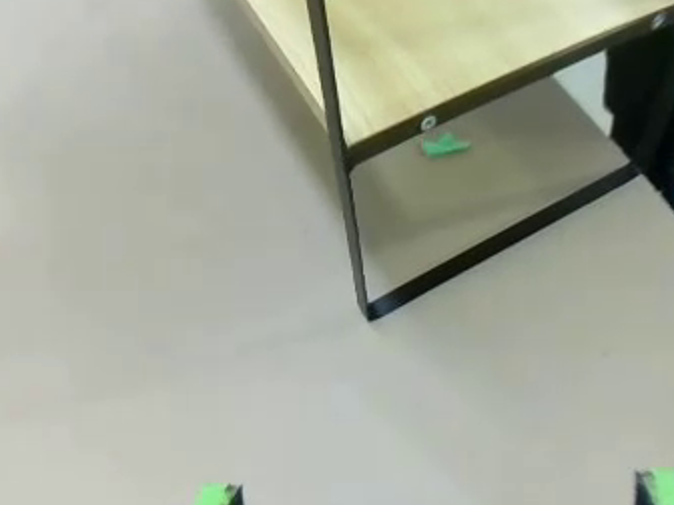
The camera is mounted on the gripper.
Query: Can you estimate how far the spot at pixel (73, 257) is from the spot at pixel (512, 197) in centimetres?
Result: The estimated distance from the spot at pixel (73, 257) to the spot at pixel (512, 197) is 28.8 cm.
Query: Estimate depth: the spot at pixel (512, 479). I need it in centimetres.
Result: In this image, the depth of the spot at pixel (512, 479) is roughly 36.4 cm.
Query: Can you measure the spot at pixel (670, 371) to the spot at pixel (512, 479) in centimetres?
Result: As the crow flies, the spot at pixel (670, 371) to the spot at pixel (512, 479) is 11.3 cm.
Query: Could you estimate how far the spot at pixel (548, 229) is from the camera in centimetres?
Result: The estimated depth of the spot at pixel (548, 229) from the camera is 43.2 cm.
